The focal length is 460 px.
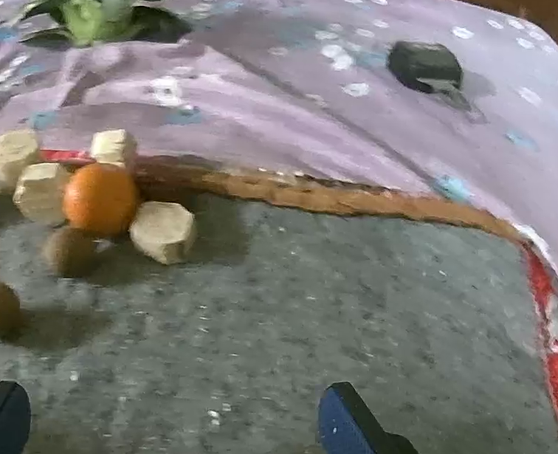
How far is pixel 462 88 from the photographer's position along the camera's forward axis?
33.7cm

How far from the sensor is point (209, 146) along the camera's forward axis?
24.9 cm

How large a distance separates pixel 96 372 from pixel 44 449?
0.035 meters

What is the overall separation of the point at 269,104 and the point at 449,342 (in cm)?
16.8

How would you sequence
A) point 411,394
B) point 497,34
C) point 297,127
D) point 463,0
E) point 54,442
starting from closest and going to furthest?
point 54,442
point 411,394
point 297,127
point 497,34
point 463,0

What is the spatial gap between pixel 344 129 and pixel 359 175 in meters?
0.034

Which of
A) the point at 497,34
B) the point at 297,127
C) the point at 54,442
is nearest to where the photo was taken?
the point at 54,442

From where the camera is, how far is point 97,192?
0.180 meters

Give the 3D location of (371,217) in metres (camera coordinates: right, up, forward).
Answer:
(0.043, 0.005, 0.209)

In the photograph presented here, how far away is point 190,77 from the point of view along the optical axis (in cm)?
28.6

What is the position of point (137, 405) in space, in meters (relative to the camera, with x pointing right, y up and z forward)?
(-0.047, -0.062, 0.142)

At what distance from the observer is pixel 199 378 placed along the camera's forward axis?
152 mm

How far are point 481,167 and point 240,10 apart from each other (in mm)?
306

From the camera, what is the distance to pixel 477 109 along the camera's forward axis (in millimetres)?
314

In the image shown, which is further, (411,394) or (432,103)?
(432,103)

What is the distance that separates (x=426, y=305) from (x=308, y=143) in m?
0.116

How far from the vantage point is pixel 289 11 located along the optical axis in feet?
1.463

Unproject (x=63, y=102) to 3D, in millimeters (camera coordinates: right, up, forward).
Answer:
(-148, 92, 289)

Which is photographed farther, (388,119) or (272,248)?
(388,119)

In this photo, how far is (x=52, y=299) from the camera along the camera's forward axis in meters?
0.171

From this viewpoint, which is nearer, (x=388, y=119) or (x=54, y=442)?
(x=54, y=442)

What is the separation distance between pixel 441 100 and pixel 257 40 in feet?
0.546

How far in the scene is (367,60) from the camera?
35.9 cm
